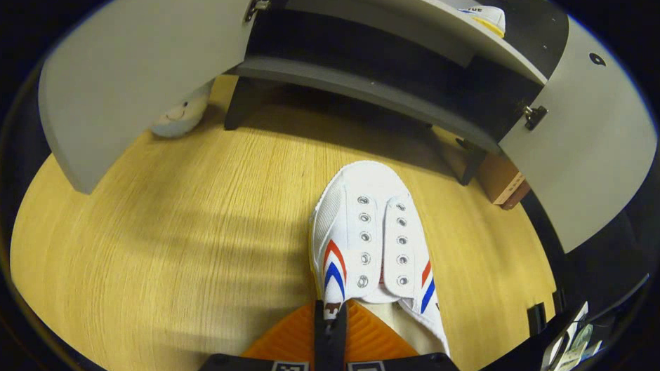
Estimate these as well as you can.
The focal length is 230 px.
the surface at column 444, row 271 depth (from camera): 23 cm
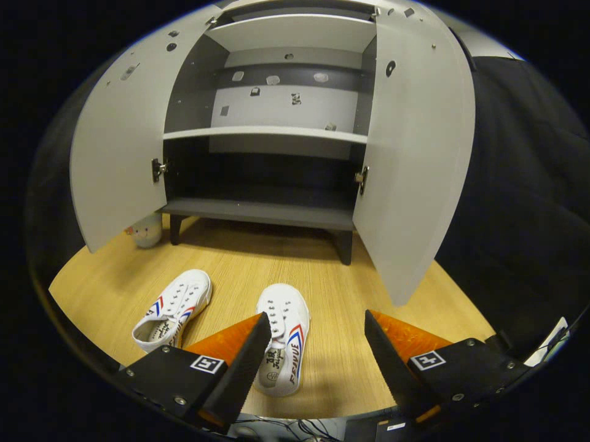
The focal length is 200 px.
the surface at column 472, row 169 depth (from camera): 57 cm
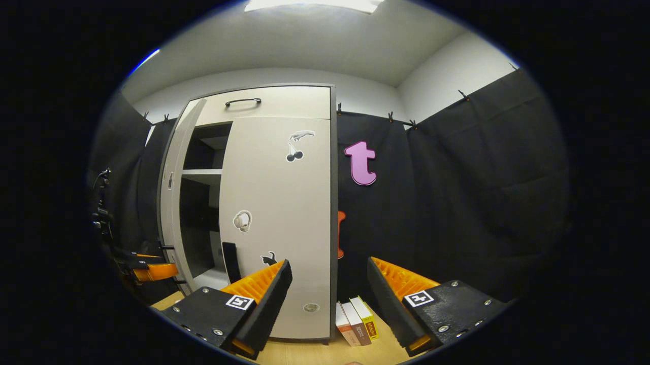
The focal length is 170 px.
the pale grey shoe cabinet at column 274, row 213 depth (from camera): 33 cm
